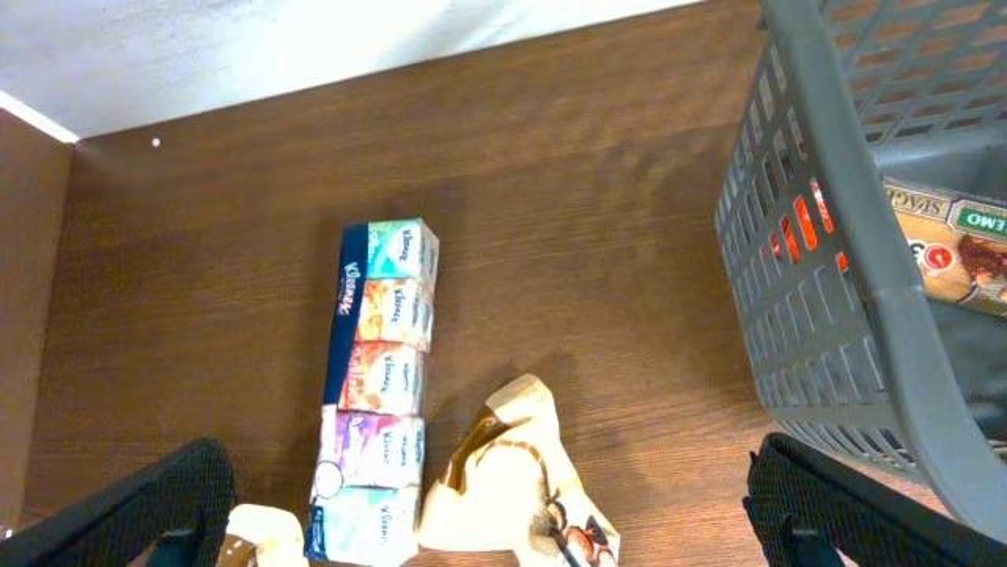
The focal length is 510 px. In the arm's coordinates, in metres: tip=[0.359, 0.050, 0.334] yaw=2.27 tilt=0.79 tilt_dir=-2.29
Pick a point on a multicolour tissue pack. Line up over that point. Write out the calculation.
Multicolour tissue pack: at (368, 470)
Spot straight below the gripper: (566, 455)
Offset right in the picture: about -0.144 m
Offset up in the picture: about -0.011 m
Picture right, in the arm's axes = (cos(yaw), sin(yaw)) = (cos(2.27), sin(2.27)) = (-0.644, 0.765)
Picture up, in the arm's axes = (-sin(yaw), cos(yaw)) = (-0.765, -0.644)
Move = offset right * picture right + offset up * picture up = -0.144 * (-0.644, 0.765) + (-0.011) * (-0.765, -0.644) = (0.101, -0.103) m
New position = tip + move = (0.359, 0.050) + (0.101, -0.103) = (0.460, -0.053) m
Length of the move = sqrt(0.101^2 + (-0.103)^2) = 0.144 m
Lined up before the move (within 0.02 m)? 0.144 >= 0.02, so no
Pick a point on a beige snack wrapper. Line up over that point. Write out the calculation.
Beige snack wrapper: at (509, 503)
Spot straight below the gripper: (566, 455)
Offset right in the picture: about -0.043 m
Offset up in the picture: about -0.033 m
Picture right, in the arm's axes = (cos(yaw), sin(yaw)) = (cos(2.27), sin(2.27)) = (-0.644, 0.765)
Picture up, in the arm's axes = (-sin(yaw), cos(yaw)) = (-0.765, -0.644)
Move = offset right * picture right + offset up * picture up = -0.043 * (-0.644, 0.765) + (-0.033) * (-0.765, -0.644) = (0.053, -0.012) m
New position = tip + move = (0.359, 0.050) + (0.053, -0.012) = (0.412, 0.038) m
Length of the move = sqrt(0.053^2 + (-0.012)^2) = 0.054 m
Lined up before the move (within 0.02 m)? 0.054 >= 0.02, so no
